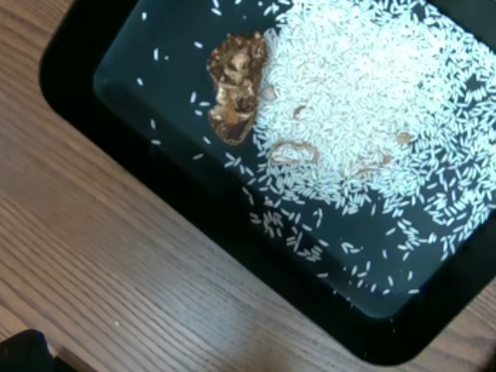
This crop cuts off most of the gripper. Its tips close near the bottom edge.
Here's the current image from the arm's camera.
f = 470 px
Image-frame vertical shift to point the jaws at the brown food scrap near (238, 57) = up
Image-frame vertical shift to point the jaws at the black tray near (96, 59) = up
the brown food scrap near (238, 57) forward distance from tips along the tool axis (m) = 0.190
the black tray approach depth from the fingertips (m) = 0.227
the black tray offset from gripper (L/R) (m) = left: 0.112
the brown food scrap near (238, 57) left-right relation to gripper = left
